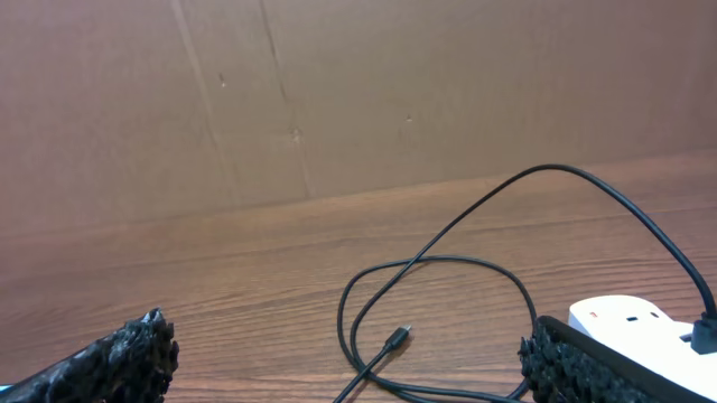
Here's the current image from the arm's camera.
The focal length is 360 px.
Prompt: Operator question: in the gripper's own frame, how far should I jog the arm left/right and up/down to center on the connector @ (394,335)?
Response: right: 0.034 m; down: 0.171 m

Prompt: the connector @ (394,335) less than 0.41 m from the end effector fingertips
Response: yes

